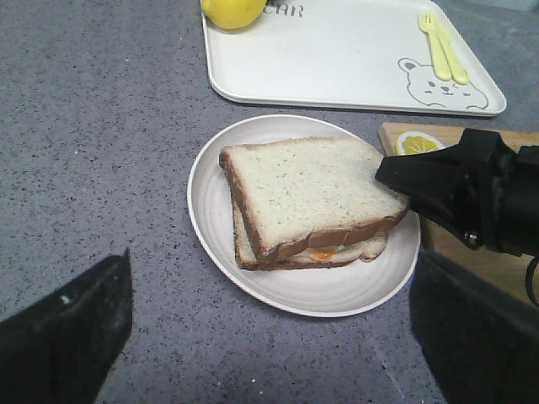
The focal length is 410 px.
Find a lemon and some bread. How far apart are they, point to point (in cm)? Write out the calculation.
Lemon: at (229, 14), depth ≈ 47.4 cm
Bread: at (306, 193), depth ≈ 31.5 cm
Difference across the image ≈ 21.3 cm
Depth difference = 47.4 − 31.5 = 15.9 cm
Distance = √(difference across the image² + depth difference²) = √(21.3² + 15.9²) = 26.6 cm
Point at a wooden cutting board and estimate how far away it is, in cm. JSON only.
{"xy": [502, 269], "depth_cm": 35.8}
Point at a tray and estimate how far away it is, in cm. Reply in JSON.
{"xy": [335, 54], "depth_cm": 52.6}
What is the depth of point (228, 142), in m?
0.372
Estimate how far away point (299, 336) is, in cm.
29.7
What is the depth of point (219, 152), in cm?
36.5
